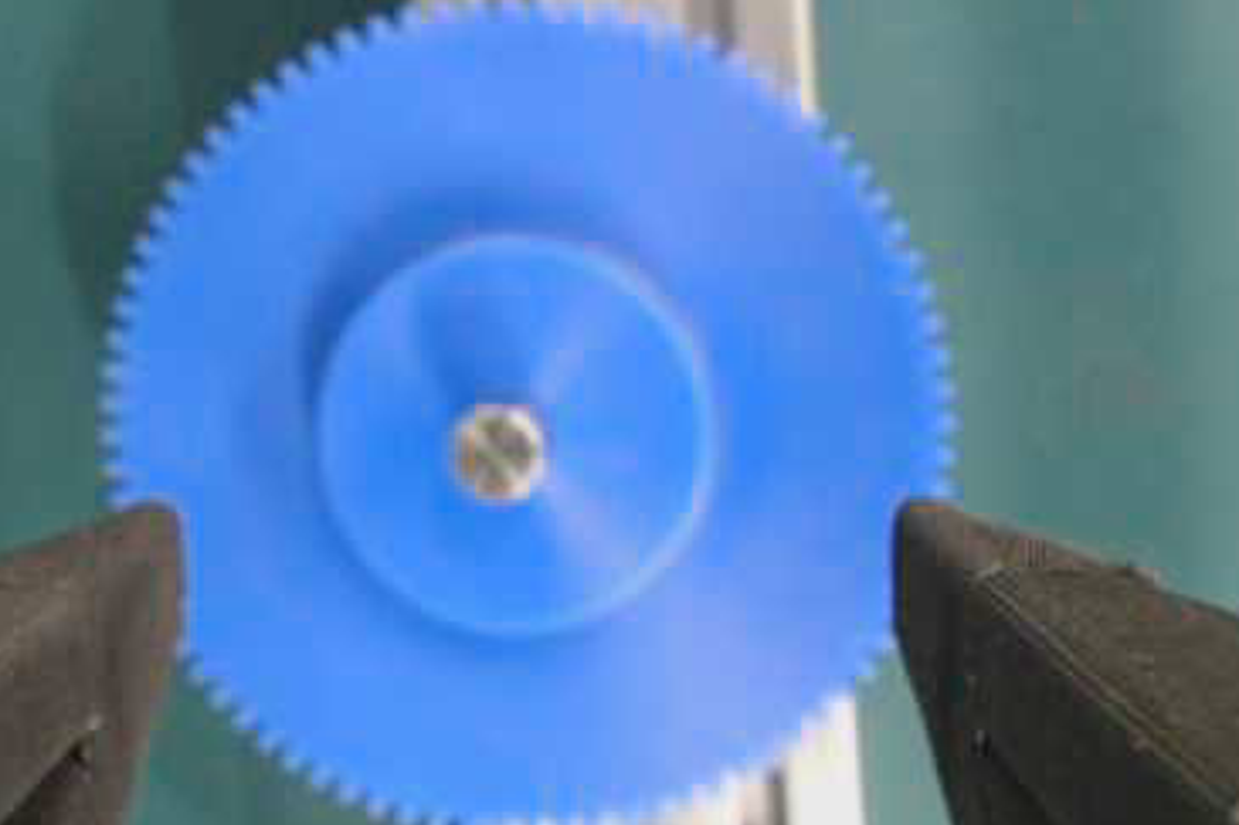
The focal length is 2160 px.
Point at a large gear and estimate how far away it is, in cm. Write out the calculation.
Location: (527, 419)
Edge pixels: (370, 30), (692, 793)
Size in pixels = √((692 − 370)² + (793 − 30)²) = 828 px
Real size ≈ 12.3 cm
Depth = focal length × real size ÷ size in pixels = 2160 × 12.3 ÷ 828 = 32.1 cm
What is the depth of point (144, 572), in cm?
15.7
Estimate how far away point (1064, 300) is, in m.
0.362
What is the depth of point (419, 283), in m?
0.309
